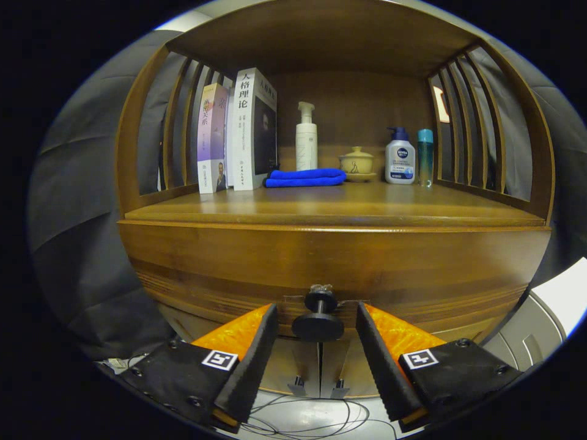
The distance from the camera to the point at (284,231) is 0.142 m.
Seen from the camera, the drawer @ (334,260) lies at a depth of 0.140 m.
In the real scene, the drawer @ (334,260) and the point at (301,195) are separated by 0.119 m, point to point.
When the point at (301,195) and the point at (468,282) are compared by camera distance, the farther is the point at (301,195).
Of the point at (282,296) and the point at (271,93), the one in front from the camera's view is the point at (282,296).
